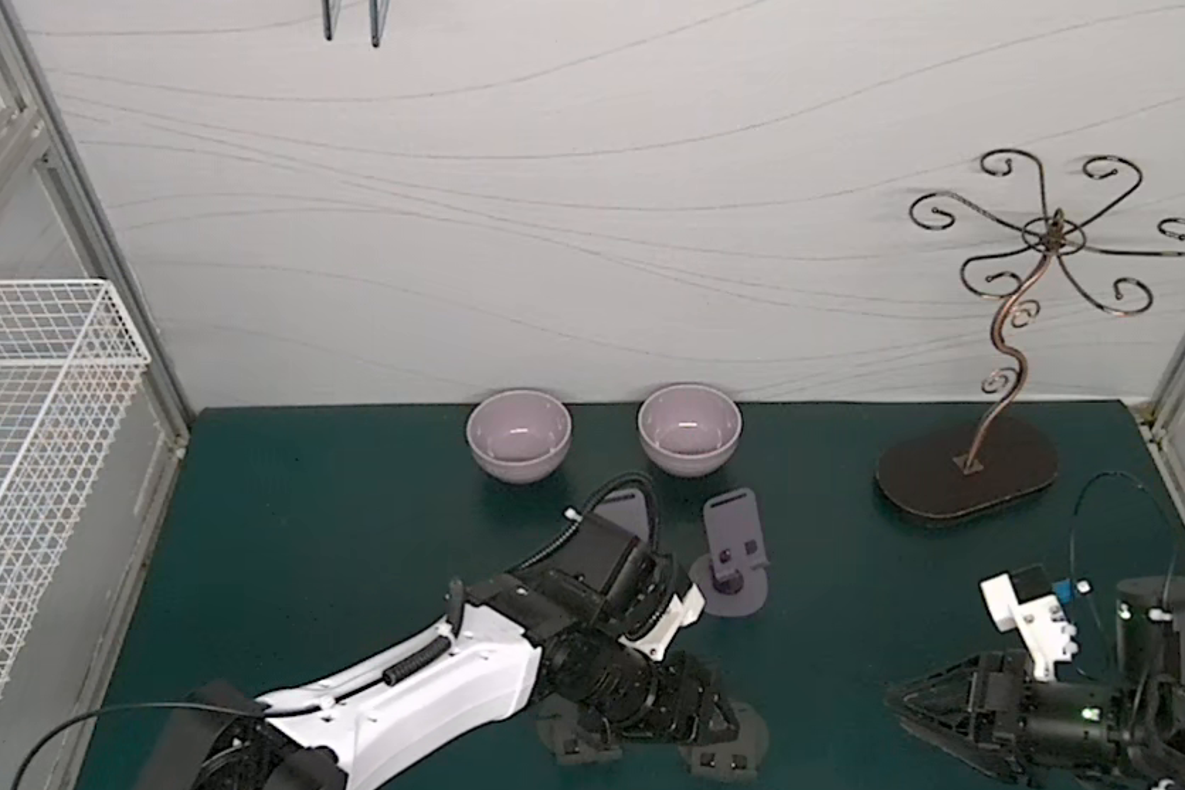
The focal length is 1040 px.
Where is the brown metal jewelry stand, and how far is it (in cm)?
(966, 471), 117.2 cm
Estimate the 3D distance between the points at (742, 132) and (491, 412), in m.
0.398
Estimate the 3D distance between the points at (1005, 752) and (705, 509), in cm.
40.5
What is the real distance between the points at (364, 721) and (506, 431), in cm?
67.8
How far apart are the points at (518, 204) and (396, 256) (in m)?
0.144
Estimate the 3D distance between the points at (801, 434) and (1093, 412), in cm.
38.6
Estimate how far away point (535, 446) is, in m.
1.174
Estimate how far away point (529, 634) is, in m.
0.637
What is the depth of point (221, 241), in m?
1.088
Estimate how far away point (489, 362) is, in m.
1.224
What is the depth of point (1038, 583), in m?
0.743
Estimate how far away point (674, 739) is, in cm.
78.2
